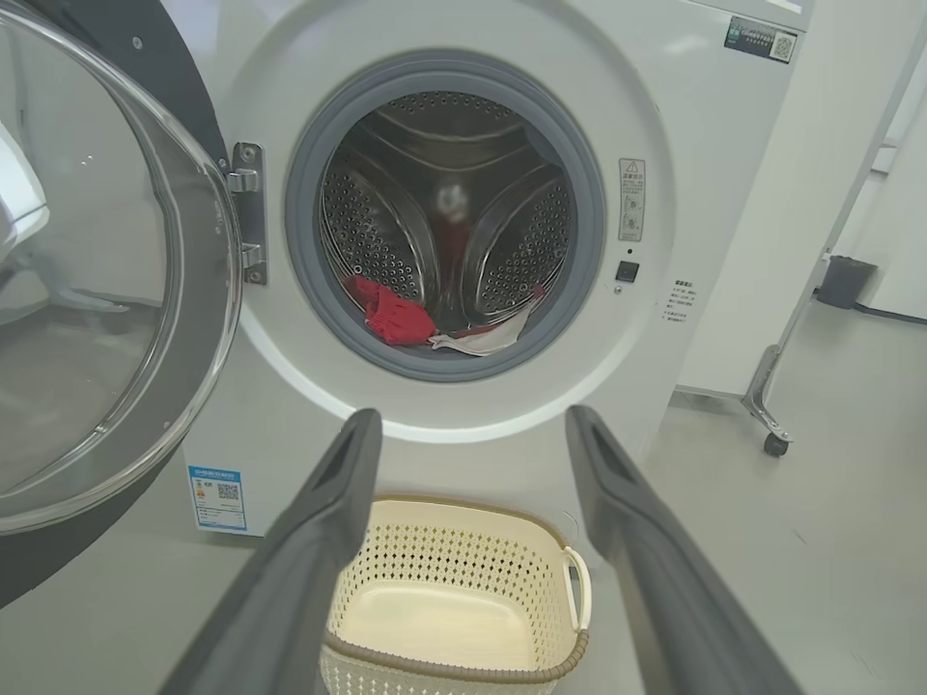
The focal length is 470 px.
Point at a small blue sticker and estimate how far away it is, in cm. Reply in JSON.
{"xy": [213, 484], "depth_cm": 58.8}
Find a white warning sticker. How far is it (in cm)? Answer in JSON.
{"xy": [630, 165], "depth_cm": 44.6}
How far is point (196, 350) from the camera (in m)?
0.338
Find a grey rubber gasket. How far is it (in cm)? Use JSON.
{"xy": [453, 70], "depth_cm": 41.2}
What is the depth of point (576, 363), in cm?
52.7
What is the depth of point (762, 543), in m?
0.804
